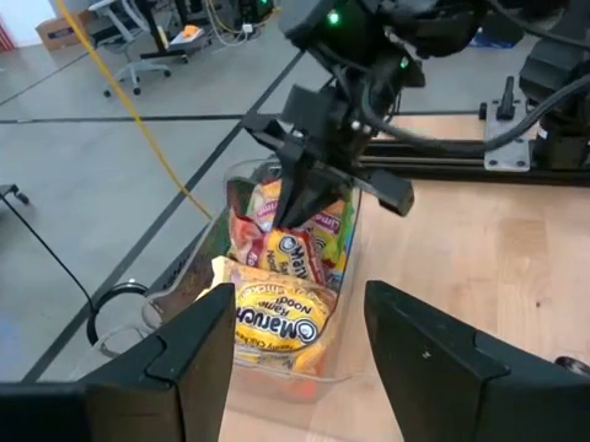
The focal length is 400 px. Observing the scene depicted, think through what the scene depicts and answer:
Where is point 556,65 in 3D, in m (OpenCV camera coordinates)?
(0.264, -0.158, 0.428)

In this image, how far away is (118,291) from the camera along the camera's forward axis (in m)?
1.392

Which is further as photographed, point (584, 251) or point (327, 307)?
point (584, 251)

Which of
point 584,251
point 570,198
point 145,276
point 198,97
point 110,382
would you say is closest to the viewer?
point 110,382

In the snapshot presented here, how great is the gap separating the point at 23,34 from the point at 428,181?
23.794ft

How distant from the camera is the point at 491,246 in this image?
1.525 feet

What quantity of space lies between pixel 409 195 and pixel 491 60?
2957mm

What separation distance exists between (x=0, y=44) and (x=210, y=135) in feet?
17.577

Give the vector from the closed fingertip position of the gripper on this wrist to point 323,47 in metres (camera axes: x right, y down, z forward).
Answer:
(0.023, -0.167, 0.229)

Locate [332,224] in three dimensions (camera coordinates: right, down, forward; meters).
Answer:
(0.039, 0.003, 0.431)

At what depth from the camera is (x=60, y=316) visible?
1.686m

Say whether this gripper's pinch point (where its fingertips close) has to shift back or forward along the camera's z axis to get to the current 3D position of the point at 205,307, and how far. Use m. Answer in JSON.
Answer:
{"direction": "back", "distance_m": 0.023}

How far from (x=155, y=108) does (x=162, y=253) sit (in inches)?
74.72

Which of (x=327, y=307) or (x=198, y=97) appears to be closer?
(x=327, y=307)

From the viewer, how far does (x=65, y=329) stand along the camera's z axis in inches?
63.81

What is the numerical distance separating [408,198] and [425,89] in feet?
8.576

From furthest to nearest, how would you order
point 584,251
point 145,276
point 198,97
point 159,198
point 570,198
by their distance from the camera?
point 198,97 → point 159,198 → point 145,276 → point 570,198 → point 584,251

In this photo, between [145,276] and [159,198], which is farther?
[159,198]

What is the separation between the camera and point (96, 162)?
9.067 ft

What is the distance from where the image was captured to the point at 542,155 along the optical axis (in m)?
0.518

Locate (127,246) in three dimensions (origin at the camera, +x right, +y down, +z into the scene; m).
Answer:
(-0.867, 0.130, 1.981)

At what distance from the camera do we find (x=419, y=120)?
68.9 centimetres

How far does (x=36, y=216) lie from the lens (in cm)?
236.8

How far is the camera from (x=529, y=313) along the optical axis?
39.6 cm

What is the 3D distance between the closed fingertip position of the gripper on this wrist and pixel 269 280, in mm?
252

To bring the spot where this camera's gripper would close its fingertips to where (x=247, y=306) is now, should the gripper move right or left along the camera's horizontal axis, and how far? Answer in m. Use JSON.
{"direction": "left", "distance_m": 0.041}

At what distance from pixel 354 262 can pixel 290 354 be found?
174 millimetres
